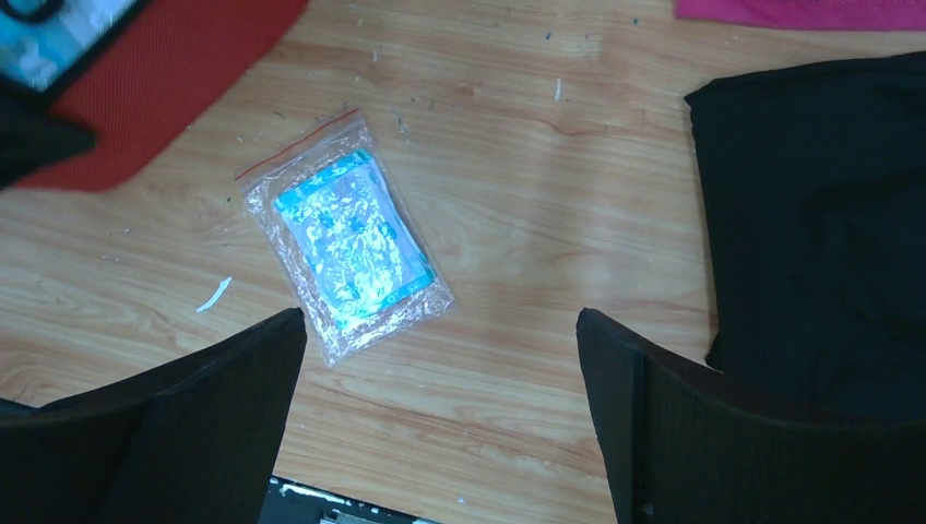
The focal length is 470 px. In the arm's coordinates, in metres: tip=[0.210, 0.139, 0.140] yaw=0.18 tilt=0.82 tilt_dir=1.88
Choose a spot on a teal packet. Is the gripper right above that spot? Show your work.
Teal packet: at (371, 288)
Going straight down, the gripper lands at: (480, 281)
Error right in the image ≈ -0.064 m
Error up in the image ≈ -0.005 m
Image right, in the arm's axes = (cos(yaw), sin(yaw)) = (cos(0.18), sin(0.18)) = (0.984, 0.179)
Image up, in the arm's axes = (-sin(yaw), cos(yaw)) = (-0.179, 0.984)
Move = error right × image right + error up × image up = -0.064 × (0.984, 0.179) + (-0.005) × (-0.179, 0.984) = (-0.062, -0.016) m
Target = tip + move = (0.210, 0.139) + (-0.062, -0.016) = (0.148, 0.123) m
Length of the move = √((-0.062)² + (-0.016)²) = 0.064 m
Lined up (within 0.02 m)? 0.064 ≥ 0.02, so no
